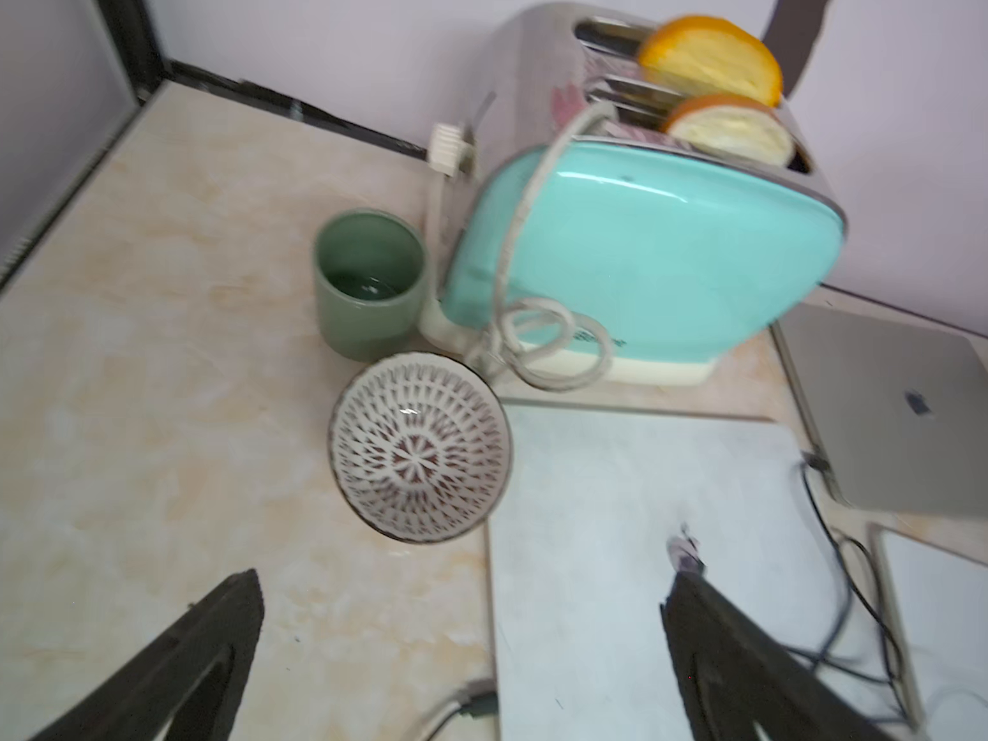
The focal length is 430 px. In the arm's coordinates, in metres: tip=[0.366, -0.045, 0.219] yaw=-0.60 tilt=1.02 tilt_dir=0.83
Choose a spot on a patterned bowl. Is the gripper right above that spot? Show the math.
Patterned bowl: at (419, 446)
Going straight down, the gripper lands at: (381, 621)
Offset right in the image ~ 0.015 m
Offset up in the image ~ 0.100 m
Image right, in the arm's axes = (cos(yaw), sin(yaw)) = (cos(-0.60), sin(-0.60)) = (0.825, -0.565)
Image up, in the arm's axes = (-sin(yaw), cos(yaw)) = (0.565, 0.825)
Move = offset right * image right + offset up * image up = 0.015 * (0.825, -0.565) + 0.100 * (0.565, 0.825) = (0.069, 0.074) m
New position = tip + move = (0.366, -0.045) + (0.069, 0.074) = (0.435, 0.029) m
Length of the move = sqrt(0.069**2 + 0.074**2) = 0.101 m
Lined up (within 0.02 m)? 0.101 >= 0.02, so no
